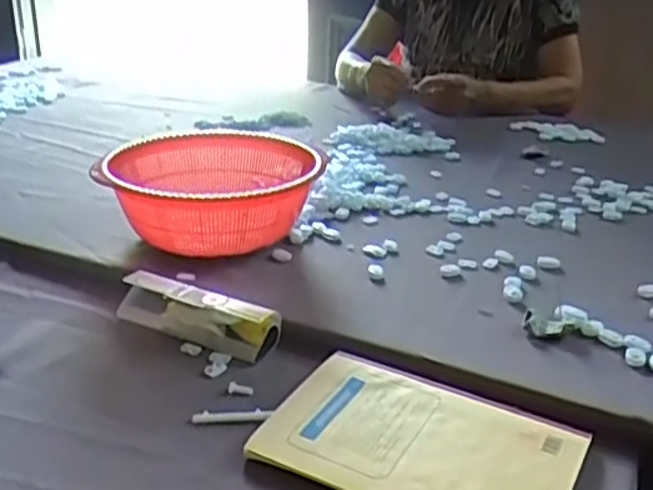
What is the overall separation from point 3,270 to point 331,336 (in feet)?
1.230

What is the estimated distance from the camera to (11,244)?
843 millimetres

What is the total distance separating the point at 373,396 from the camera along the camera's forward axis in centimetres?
58.5

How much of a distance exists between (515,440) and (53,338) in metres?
0.406

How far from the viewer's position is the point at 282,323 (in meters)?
0.670

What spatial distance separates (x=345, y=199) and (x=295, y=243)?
0.129m

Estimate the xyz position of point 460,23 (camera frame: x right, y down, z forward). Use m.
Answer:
(0.265, -0.440, 1.497)

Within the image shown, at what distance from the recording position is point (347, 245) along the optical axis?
84.0 centimetres

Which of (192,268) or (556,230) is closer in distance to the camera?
(192,268)

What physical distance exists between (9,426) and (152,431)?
0.360 ft

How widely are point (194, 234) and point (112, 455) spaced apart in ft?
0.917

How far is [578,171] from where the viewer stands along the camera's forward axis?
3.749 feet

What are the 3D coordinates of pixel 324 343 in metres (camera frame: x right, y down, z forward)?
(-0.002, 0.088, 0.677)

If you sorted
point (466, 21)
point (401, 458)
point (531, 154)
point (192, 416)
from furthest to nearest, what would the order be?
point (466, 21)
point (531, 154)
point (192, 416)
point (401, 458)

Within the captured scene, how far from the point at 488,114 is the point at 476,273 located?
2.341 ft

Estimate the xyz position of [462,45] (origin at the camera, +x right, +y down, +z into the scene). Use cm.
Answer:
(28.5, -41.8, 158.3)

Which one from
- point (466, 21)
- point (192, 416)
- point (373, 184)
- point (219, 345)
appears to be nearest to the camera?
point (192, 416)

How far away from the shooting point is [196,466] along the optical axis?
517 mm

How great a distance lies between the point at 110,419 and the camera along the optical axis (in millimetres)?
572

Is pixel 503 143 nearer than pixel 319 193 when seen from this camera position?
No

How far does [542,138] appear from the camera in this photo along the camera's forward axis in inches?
51.63

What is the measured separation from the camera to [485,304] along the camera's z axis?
0.726 m

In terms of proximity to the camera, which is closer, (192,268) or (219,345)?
(219,345)
